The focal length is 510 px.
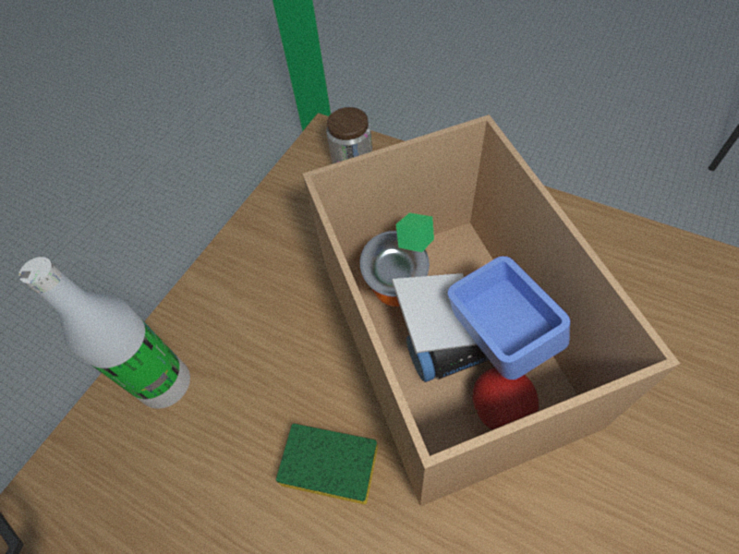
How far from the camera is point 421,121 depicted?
2355 mm

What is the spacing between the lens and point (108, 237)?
2.105m

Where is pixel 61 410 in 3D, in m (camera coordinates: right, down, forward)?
(-1.040, 0.451, 1.715)

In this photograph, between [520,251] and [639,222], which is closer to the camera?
[520,251]

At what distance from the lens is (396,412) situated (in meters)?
0.512

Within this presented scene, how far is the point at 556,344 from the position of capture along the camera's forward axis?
57.5 cm

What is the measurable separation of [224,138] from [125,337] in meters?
1.989

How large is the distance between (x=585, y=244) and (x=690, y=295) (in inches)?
12.66

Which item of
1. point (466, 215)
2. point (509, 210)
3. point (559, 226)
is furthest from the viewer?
point (466, 215)

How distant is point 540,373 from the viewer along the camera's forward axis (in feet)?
2.311

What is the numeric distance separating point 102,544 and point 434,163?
25.49 inches

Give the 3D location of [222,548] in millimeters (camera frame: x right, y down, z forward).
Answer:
(-179, 330, 616)

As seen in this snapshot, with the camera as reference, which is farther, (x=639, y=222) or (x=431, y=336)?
(x=639, y=222)

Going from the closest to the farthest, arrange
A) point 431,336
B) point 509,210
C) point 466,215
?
1. point 431,336
2. point 509,210
3. point 466,215

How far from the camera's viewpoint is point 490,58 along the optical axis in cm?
256.8

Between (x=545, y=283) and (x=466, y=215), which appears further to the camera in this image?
(x=466, y=215)

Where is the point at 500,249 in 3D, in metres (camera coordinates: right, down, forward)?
(0.198, -0.041, 0.769)

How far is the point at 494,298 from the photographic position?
0.655m

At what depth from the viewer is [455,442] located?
662 millimetres

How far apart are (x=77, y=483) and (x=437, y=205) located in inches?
24.83

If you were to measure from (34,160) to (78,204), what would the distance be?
16.57 inches

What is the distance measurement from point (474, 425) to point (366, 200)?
33.8cm

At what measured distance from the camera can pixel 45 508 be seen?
0.655 meters
